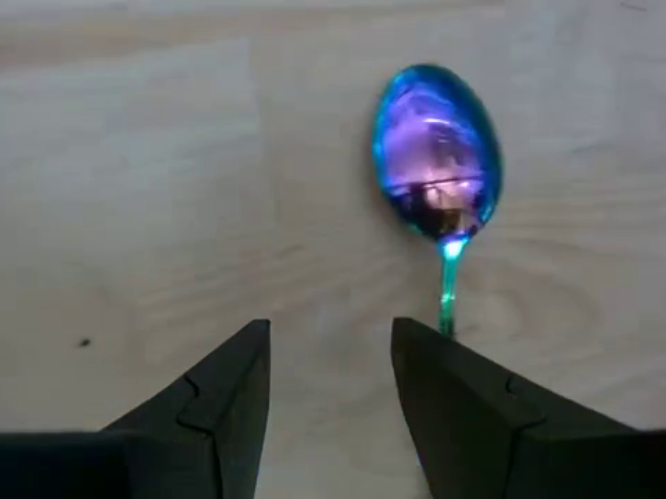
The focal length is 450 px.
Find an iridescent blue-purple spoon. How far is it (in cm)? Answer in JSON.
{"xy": [437, 153], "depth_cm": 10.2}
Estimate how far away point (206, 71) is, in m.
0.103
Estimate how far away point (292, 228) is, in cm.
11.0
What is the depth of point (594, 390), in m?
0.124
